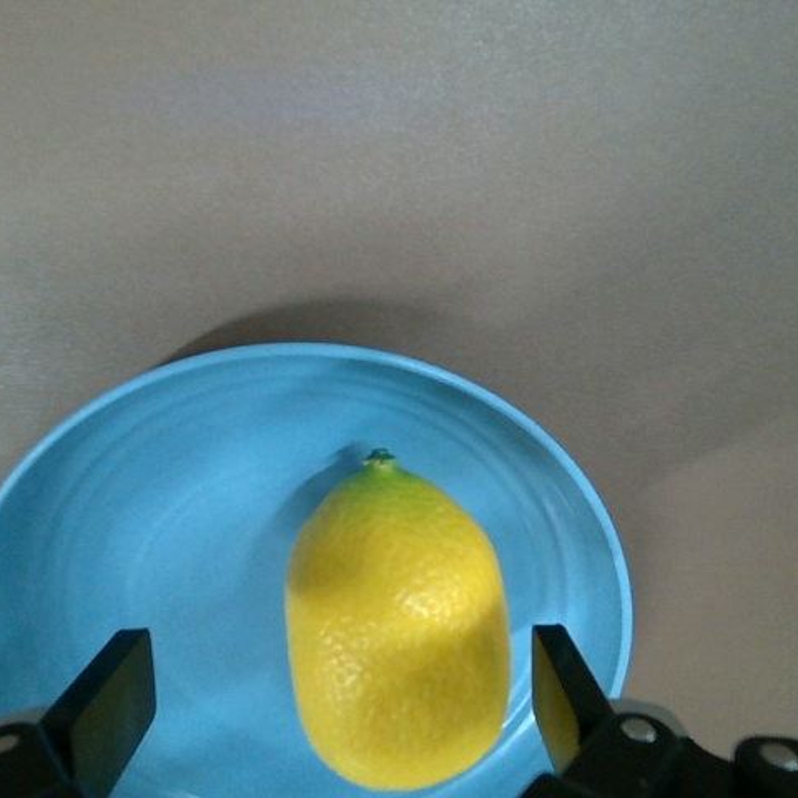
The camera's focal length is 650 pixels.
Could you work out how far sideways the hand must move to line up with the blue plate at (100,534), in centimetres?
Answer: left by 7.9 centimetres
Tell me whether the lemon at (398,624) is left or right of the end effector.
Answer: right
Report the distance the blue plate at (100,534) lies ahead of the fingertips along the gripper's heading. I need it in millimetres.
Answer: 41 millimetres
